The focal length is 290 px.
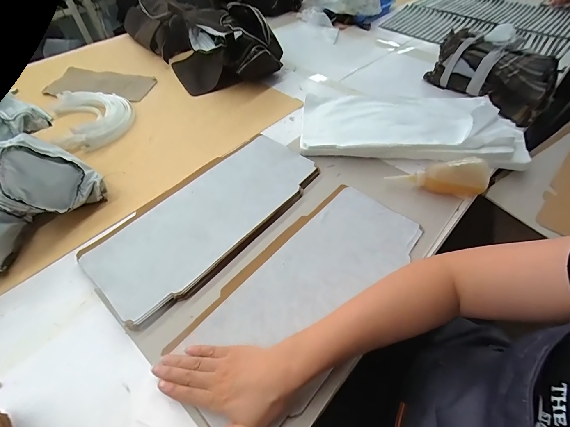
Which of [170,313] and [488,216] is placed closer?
[170,313]

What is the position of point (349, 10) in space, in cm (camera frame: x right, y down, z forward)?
(22.7, -71.2, 102.8)

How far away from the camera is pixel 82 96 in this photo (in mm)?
737

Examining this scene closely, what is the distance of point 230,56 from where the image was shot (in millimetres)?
742

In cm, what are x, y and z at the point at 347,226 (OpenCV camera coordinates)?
(10.8, 2.3, 51.0)

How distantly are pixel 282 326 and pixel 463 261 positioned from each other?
0.249 metres

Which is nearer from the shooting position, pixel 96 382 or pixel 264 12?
pixel 96 382

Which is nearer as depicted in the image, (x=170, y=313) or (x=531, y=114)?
(x=170, y=313)

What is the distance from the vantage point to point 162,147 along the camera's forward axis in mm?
663

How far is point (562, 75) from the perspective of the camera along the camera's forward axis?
2.853 feet

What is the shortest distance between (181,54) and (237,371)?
882 mm

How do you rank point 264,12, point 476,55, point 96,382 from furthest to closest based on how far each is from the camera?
point 264,12 > point 476,55 > point 96,382

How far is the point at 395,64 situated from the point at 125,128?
0.837 m

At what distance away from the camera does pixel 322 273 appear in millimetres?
459

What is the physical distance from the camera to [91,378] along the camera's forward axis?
1.259 feet

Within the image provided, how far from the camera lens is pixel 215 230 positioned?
500 millimetres

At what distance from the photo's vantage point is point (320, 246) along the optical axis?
485 mm

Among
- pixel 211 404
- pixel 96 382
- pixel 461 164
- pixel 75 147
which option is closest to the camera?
pixel 211 404

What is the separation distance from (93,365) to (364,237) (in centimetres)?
43.6

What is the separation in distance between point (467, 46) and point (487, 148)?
33.5 cm

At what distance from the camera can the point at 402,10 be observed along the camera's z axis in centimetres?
117.2

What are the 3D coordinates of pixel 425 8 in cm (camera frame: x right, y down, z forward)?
(58.5, -85.4, 122.4)

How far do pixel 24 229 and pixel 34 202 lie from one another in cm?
8.9
